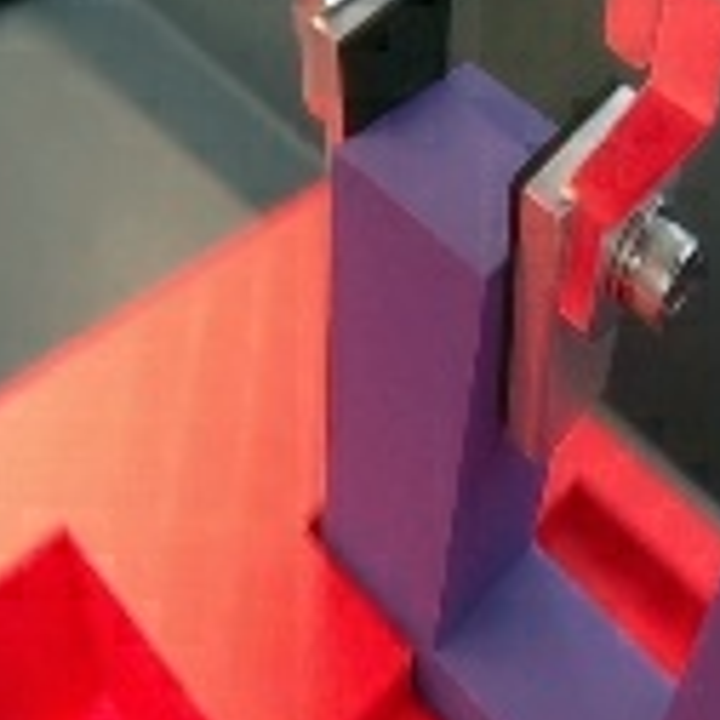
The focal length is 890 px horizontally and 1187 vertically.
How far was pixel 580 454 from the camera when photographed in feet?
0.63

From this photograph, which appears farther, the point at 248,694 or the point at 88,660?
the point at 88,660

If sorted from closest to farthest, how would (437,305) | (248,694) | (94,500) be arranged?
(437,305)
(248,694)
(94,500)

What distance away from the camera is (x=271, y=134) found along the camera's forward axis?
0.35 meters

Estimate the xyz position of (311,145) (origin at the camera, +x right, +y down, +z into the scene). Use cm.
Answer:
(-1.8, -6.0, 34.8)

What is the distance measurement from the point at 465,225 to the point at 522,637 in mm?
67

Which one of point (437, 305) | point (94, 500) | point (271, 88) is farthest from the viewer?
point (271, 88)

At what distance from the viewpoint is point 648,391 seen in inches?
10.52

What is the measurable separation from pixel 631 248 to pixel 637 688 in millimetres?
75

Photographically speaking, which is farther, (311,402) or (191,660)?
(311,402)

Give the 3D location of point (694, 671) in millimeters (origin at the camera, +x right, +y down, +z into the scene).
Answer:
(45, 31, 114)

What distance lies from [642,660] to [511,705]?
0.03m

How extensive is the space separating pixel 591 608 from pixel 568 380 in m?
0.05

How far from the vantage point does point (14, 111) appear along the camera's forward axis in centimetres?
35.3

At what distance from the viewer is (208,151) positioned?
1.130ft

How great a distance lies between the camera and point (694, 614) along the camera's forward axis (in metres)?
0.17

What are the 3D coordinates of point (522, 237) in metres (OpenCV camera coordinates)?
(0.022, -0.012, 0.118)

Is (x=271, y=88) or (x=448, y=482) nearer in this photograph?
(x=448, y=482)

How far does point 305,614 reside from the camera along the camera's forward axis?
0.17 meters

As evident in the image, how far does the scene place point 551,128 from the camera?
0.14 metres

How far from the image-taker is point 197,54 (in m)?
0.38

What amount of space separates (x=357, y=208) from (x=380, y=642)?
6.3cm

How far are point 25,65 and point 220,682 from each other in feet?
0.89
